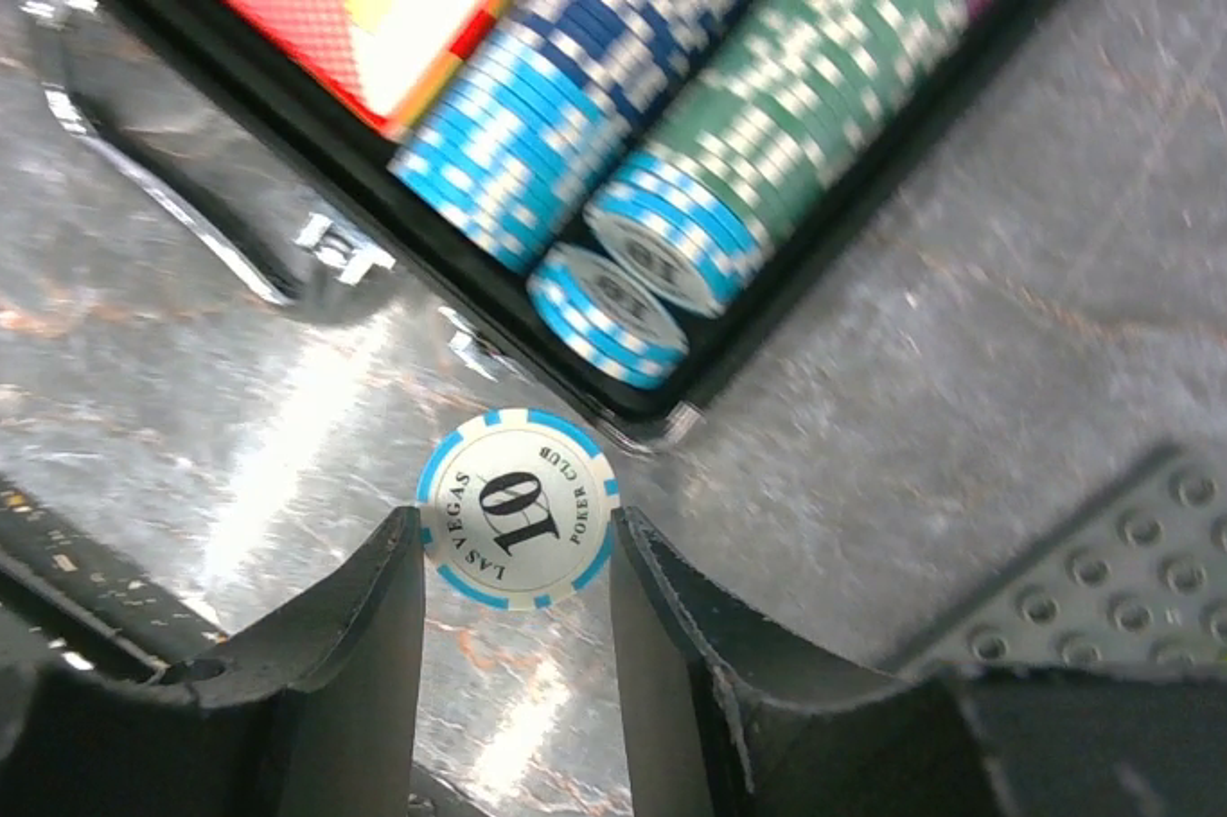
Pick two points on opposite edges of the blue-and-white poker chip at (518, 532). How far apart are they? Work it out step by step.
True size ≈ 4.0 cm
Edges: (518, 408), (518, 609)
Apparent size = 609 - 408 = 201 px
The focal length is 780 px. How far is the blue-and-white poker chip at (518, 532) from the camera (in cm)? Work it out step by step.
Depth = focal length × true size / apparent size = 780 × 4.0 / 201 = 15.5 cm
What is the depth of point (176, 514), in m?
0.238
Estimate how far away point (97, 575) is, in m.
0.247
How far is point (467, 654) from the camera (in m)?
0.230
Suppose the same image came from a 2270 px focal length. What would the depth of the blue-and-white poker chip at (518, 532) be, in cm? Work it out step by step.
Depth = focal length × true size / apparent size = 2270 × 4.0 / 201 = 45.2 cm
